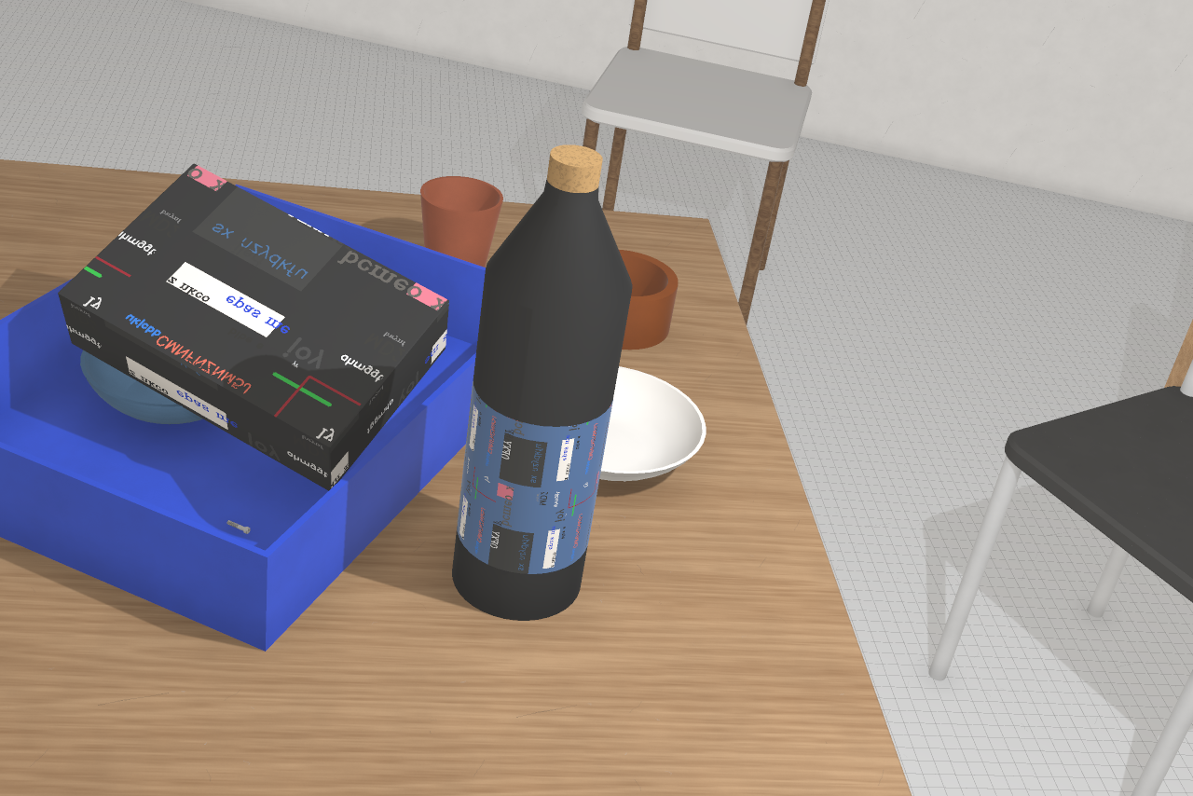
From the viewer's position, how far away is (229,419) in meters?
1.013

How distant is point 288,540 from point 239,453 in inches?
7.90

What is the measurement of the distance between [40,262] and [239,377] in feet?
1.212

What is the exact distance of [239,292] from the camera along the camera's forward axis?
102.7 centimetres

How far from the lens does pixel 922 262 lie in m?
3.622

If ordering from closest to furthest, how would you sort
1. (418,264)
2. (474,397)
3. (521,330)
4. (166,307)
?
(521,330) < (474,397) < (166,307) < (418,264)

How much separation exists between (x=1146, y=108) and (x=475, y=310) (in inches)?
127.45

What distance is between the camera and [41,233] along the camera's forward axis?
1294mm

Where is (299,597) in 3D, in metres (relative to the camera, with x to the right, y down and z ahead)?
(-0.187, 0.126, 0.924)

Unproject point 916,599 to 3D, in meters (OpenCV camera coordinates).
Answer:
(0.548, 0.346, 2.506)

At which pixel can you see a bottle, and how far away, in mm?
[541, 399], 864 mm

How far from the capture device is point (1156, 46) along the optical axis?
3.861 meters

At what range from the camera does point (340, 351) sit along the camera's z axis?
101.0cm

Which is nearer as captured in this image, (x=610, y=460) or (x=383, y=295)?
(x=383, y=295)

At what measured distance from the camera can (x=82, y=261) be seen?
49.76 inches

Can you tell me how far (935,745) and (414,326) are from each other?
1469 millimetres

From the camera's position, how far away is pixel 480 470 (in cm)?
91.0

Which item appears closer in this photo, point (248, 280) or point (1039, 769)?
point (248, 280)

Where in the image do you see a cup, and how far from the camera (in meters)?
[459, 226], 1.273 meters
